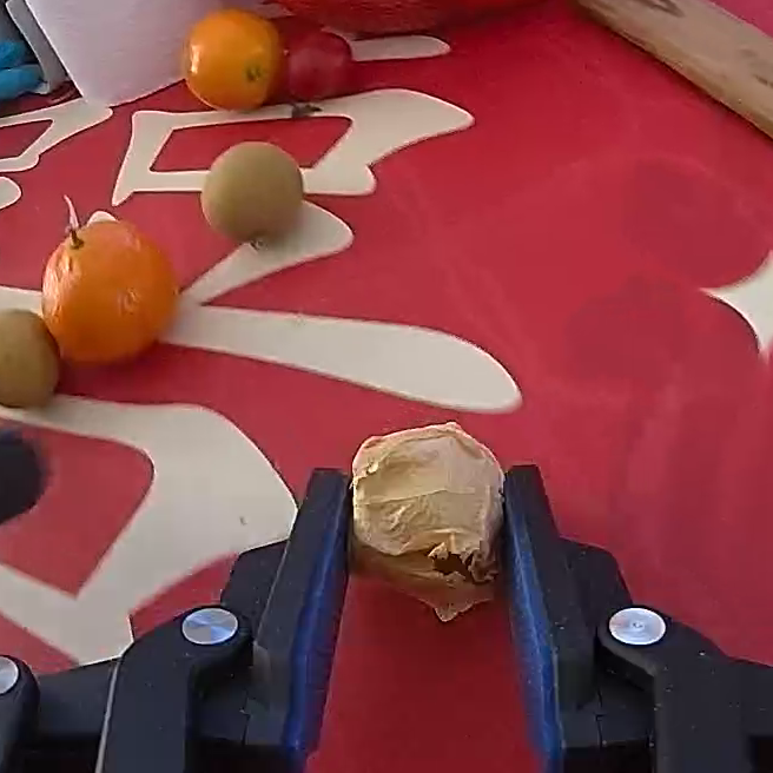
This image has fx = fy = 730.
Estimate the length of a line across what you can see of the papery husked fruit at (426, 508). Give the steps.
Physical size ~ 2.9 cm
Edge pixels: (426, 425), (426, 606)
Size in pixels = 606 - 425 = 181 px
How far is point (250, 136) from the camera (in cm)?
22.1
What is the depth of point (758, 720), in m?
0.063
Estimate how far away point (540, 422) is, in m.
0.137
